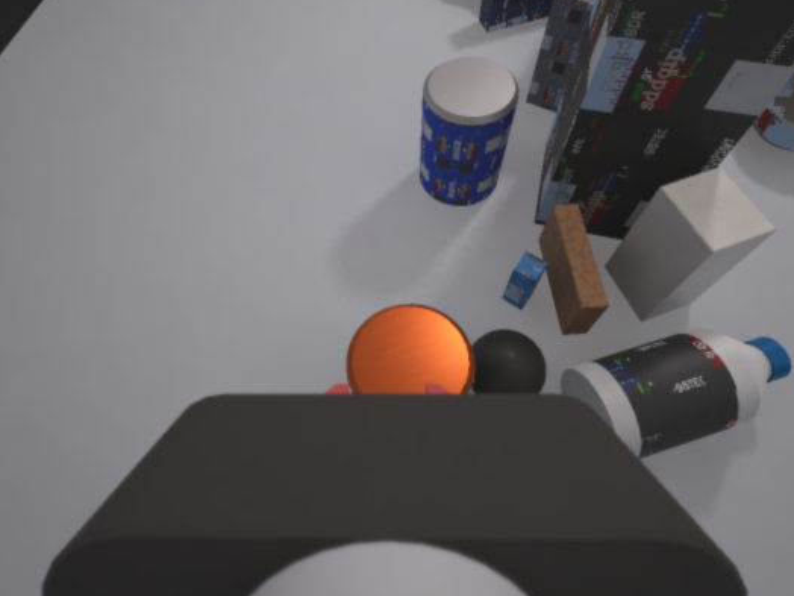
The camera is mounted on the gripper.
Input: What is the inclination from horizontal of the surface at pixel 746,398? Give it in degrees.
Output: Roughly 39 degrees.
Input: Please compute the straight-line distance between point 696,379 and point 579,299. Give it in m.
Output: Roughly 0.086 m.
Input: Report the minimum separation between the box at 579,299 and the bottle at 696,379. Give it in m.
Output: Roughly 0.029 m.
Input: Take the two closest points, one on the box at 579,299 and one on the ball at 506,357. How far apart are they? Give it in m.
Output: Roughly 0.037 m.
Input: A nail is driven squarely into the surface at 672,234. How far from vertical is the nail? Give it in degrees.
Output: Roughly 90 degrees.
